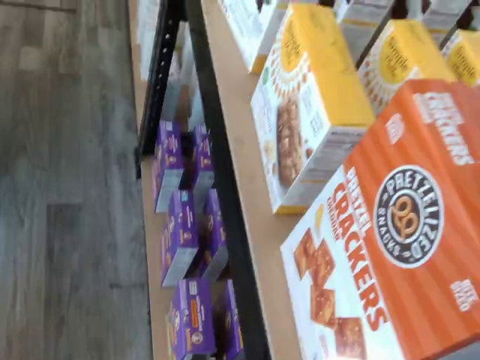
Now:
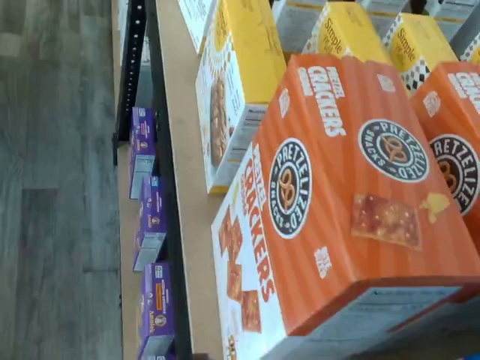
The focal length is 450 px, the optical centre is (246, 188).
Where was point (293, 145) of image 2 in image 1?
[412, 172]
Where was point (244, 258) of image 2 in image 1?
[337, 283]
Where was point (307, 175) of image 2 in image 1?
[435, 204]
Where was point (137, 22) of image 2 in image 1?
[167, 36]
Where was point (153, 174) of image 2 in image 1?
[180, 188]
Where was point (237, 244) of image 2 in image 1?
[326, 269]
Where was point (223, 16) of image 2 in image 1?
[294, 37]
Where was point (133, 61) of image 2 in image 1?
[160, 75]
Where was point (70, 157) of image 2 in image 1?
[93, 171]
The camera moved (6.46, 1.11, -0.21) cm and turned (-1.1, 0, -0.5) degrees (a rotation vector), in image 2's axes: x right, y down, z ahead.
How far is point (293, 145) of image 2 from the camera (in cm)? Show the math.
In image 1: (412, 172)
Lens distortion: small
Without the rotation = (412, 172) rotated by (1.1, 0, 0.5) degrees = (412, 165)
Disparity in x = 412 − 293 = 119 px
Pixels from centre = 412 − 246 = 166 px
Depth = (focal length × move right − pixels from centre × move ahead) / disparity = (450 × 6.46 − 166 × (-0.21)) / 119 = (2907 − (-34.86)) / 119 = 2941.86 / 119 = 24.7 cm
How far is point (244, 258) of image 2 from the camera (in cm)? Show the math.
In image 1: (337, 283)
Lens distortion: small
Without the rotation = (337, 283) rotated by (1.1, 0, 0.5) degrees = (336, 275)
Disparity in x = 336 − 244 = 92 px
Pixels from centre = 336 − 246 = 90 px
Depth = (focal length × move right − pixels from centre × move ahead) / disparity = (450 × 6.46 − 90 × (-0.21)) / 92 = (2907 − (-18.9)) / 92 = 2925.9 / 92 = 31.8 cm
